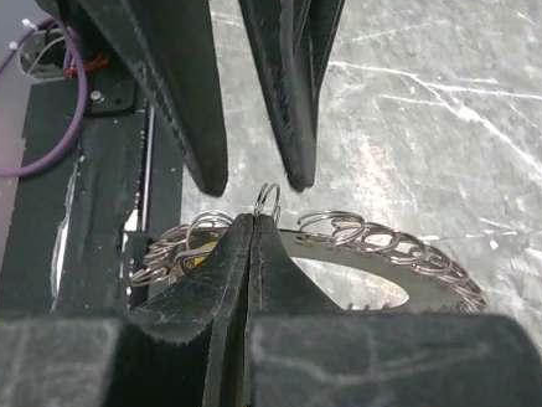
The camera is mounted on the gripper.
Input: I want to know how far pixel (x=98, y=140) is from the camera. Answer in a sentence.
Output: I'd say 0.464 m.
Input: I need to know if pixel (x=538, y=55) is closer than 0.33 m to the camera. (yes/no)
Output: No.
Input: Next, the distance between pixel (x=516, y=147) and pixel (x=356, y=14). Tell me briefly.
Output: 0.207 m or so.
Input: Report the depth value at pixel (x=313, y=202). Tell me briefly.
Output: Looks like 0.419 m.
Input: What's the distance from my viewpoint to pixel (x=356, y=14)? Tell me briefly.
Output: Roughly 0.493 m from the viewpoint.
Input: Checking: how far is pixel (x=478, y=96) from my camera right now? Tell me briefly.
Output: 0.440 m, roughly.
